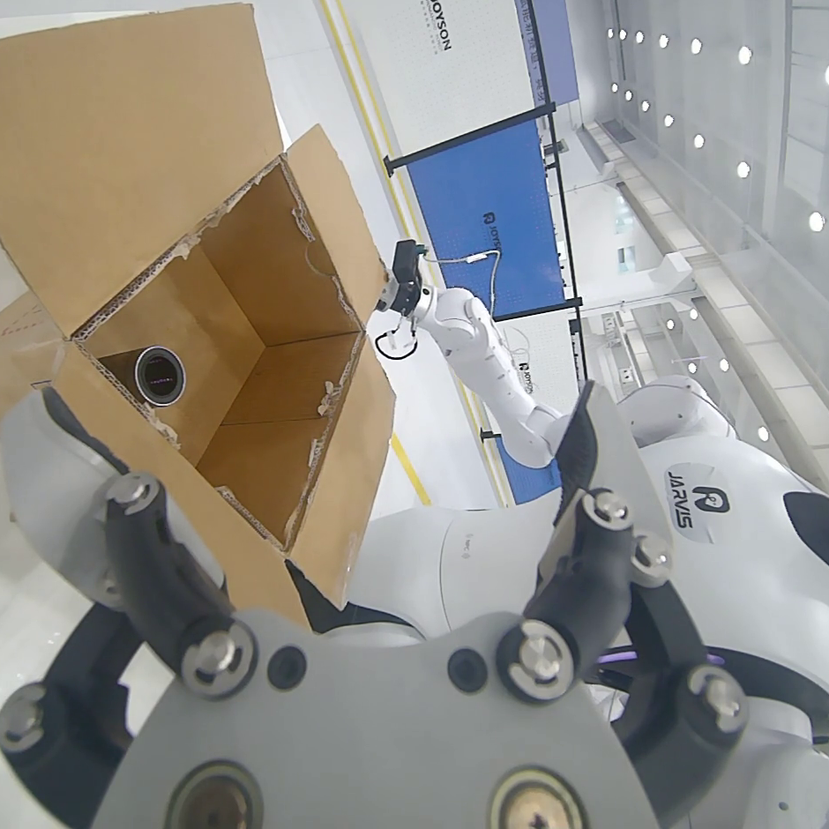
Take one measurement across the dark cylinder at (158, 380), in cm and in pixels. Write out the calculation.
Physical span ≈ 5.3 cm
Edge pixels: (131, 351), (177, 399)
Apparent span = √((177 − 131)² + (399 − 351)²) = 66 px
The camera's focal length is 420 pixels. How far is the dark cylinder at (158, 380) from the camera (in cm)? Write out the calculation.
Depth = focal length × physical span ÷ apparent span = 420 × 5.3 ÷ 66 = 33.7 cm
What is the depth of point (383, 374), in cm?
57.3
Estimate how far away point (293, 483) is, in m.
0.390
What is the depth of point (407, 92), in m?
2.626
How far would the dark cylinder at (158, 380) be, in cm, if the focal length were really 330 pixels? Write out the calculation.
Depth = focal length × physical span ÷ apparent span = 330 × 5.3 ÷ 66 = 26.5 cm
